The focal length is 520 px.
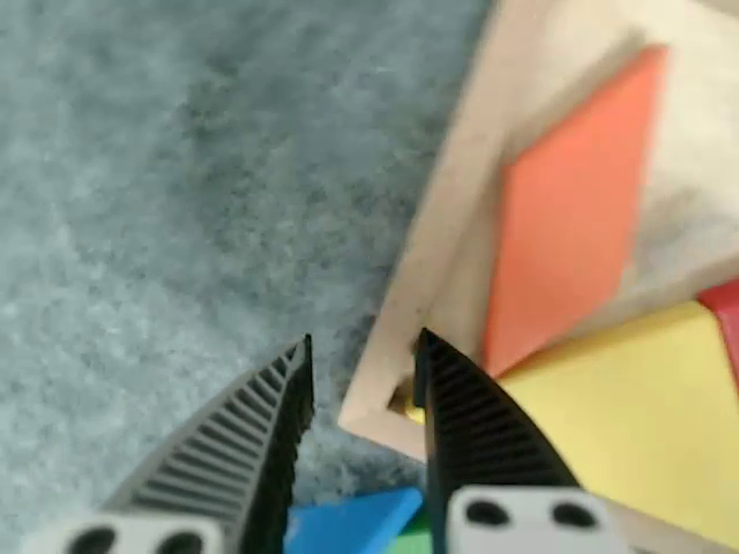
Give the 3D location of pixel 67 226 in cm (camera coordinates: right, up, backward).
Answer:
(-7.3, 1.3, -12.8)

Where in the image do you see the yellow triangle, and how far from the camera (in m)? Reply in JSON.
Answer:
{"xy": [624, 427], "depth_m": 0.122}

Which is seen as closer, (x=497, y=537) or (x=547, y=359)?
(x=497, y=537)

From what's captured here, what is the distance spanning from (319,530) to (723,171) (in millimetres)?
126

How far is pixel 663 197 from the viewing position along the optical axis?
0.357ft

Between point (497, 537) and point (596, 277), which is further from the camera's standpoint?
point (596, 277)

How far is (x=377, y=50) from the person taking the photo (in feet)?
0.354

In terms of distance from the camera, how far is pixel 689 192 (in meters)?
0.108

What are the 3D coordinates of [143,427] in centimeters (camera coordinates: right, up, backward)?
(-6.2, -4.1, -14.4)

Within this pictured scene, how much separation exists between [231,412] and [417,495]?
6.1 cm

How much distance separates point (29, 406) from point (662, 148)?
17.1 centimetres

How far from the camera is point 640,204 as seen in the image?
110 millimetres

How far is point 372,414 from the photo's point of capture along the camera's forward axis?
0.129 meters

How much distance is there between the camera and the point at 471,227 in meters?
0.117

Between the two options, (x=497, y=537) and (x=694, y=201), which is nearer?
(x=497, y=537)

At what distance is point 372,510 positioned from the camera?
13.4cm

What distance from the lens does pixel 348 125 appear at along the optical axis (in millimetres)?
113
